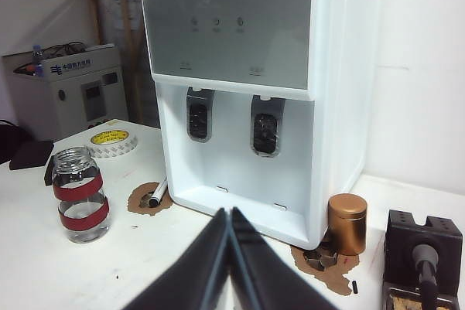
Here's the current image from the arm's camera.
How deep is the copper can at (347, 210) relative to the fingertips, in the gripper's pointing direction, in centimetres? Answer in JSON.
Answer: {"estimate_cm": 25.8}
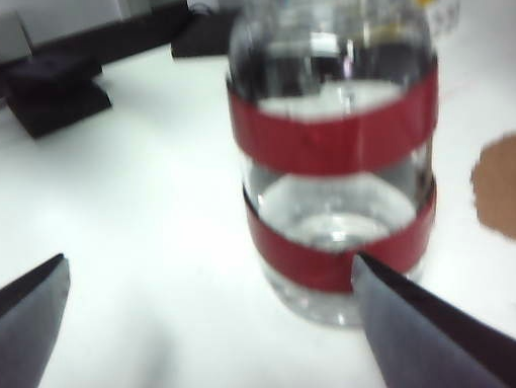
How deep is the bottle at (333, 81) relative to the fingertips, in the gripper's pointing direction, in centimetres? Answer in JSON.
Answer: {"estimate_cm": 4.7}
